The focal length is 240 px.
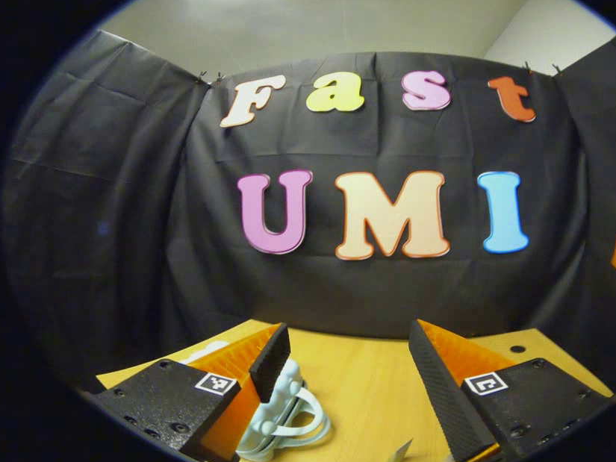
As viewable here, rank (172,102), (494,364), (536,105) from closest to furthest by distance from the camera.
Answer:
(494,364) < (536,105) < (172,102)

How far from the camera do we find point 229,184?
2.954 feet

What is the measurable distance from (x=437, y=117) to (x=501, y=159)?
0.279 m

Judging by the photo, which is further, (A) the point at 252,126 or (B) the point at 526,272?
(A) the point at 252,126

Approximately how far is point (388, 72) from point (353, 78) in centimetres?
14.8

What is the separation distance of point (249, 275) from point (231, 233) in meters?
0.188

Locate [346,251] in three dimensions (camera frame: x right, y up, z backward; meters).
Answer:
(0.117, -0.073, -0.715)

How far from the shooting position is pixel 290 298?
0.794m

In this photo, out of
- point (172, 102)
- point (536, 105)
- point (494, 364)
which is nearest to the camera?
point (494, 364)

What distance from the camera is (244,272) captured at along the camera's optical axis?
2.808 ft

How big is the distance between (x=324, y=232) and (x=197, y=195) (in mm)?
613

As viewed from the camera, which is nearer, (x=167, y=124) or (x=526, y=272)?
(x=526, y=272)

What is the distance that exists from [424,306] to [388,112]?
753mm

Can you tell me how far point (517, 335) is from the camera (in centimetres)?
46.5

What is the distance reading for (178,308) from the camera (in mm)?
953

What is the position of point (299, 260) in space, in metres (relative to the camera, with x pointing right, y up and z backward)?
(-0.028, -0.107, -0.769)

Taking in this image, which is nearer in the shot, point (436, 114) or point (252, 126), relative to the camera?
point (436, 114)

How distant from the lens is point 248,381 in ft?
0.276

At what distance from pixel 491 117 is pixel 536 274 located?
2.133ft

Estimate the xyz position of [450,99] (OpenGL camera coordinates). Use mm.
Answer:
(502, 559, -639)

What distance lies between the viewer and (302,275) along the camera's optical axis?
76.9cm

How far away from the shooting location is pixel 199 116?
103.0 cm

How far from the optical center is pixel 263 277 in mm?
825
